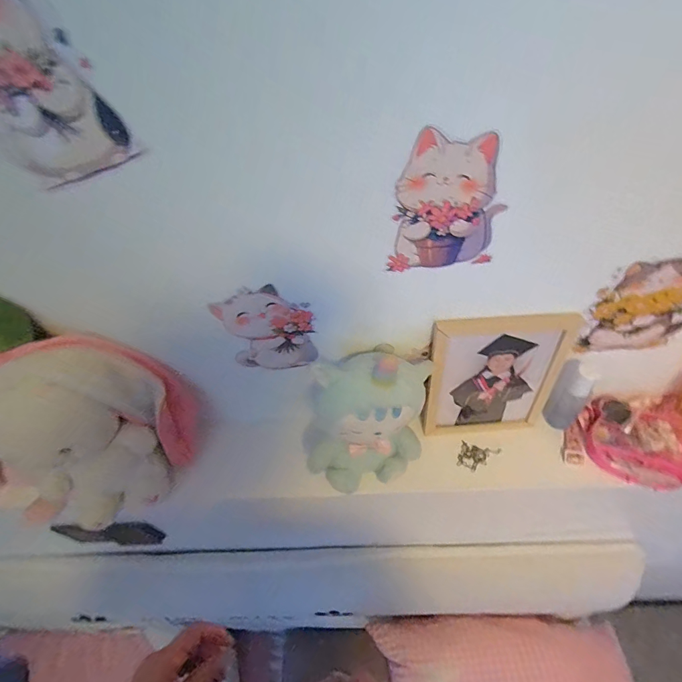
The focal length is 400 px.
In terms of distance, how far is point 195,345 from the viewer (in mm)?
564

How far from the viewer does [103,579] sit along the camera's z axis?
0.944 metres

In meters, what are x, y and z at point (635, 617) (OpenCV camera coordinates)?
(1.065, 0.999, 1.433)

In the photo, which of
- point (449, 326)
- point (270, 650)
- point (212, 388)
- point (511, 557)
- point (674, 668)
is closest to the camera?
point (449, 326)

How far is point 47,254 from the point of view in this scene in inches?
20.73

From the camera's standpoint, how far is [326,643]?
1048 millimetres

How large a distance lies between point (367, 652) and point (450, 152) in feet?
3.848

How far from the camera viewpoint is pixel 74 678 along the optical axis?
111.9cm

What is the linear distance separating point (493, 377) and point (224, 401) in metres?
0.406

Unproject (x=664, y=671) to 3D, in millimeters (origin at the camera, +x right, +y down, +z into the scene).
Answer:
(1099, 1124, 1347)

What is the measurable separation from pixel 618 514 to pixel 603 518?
0.028 m

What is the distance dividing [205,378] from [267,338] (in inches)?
5.77

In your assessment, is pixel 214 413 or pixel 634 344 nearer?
pixel 634 344

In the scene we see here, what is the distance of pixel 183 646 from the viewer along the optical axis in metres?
0.395

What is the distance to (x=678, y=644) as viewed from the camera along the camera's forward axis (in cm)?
135.1

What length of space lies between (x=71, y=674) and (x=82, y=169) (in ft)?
4.743

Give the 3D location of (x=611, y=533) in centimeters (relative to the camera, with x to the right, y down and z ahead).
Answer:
(51.6, 36.8, 75.6)

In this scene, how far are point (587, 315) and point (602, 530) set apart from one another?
528mm

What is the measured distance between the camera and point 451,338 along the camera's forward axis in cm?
49.3

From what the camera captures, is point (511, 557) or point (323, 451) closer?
point (323, 451)

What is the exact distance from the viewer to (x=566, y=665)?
828 millimetres

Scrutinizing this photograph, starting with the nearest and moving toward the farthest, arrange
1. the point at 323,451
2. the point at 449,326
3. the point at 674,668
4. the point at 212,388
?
the point at 449,326, the point at 323,451, the point at 212,388, the point at 674,668
